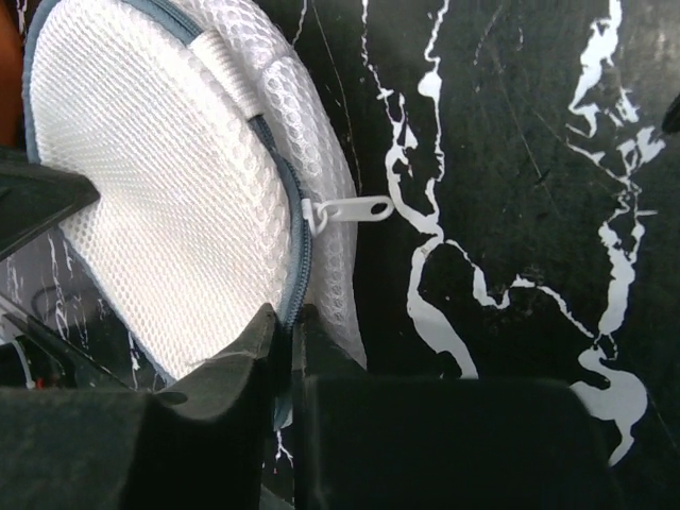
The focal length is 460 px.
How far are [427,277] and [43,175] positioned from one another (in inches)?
6.76

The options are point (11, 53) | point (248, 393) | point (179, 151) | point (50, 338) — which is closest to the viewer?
point (248, 393)

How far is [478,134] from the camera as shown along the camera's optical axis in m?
0.123

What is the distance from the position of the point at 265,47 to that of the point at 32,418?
11.9cm

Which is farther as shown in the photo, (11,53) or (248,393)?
(11,53)

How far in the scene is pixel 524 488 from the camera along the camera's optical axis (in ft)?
0.098

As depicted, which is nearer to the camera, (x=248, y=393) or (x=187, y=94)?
(x=248, y=393)

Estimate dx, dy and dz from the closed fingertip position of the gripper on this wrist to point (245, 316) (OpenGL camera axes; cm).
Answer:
(-1.7, -0.3, -1.8)

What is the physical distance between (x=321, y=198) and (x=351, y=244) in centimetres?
1.9

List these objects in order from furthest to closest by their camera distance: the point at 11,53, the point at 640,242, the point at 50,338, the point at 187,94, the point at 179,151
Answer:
the point at 50,338, the point at 11,53, the point at 179,151, the point at 187,94, the point at 640,242

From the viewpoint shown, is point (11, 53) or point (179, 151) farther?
point (11, 53)

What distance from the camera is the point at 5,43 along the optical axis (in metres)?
0.301

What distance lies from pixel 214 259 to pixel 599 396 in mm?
126

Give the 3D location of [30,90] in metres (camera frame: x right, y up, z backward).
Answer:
(-0.126, 0.067, -0.178)

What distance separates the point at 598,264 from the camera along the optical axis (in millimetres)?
110

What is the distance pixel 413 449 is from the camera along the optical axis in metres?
0.031

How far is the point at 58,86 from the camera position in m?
0.166

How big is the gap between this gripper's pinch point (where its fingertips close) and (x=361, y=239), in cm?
3.5

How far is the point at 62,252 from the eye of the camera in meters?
0.343

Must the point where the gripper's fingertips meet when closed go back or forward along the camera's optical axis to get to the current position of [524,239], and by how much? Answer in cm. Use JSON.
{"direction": "back", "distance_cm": 2.8}

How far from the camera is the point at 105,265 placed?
216 mm

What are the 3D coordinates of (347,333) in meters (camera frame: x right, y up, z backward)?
(0.002, -0.024, -0.143)

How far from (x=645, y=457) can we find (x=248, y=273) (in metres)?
0.119

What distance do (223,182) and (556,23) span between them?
95 mm

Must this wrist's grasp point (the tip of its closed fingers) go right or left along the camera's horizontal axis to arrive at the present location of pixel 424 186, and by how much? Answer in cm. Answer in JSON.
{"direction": "right", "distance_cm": 4.2}

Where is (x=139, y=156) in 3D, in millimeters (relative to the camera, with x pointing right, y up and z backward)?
(-74, 36, -165)

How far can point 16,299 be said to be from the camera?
0.463 metres
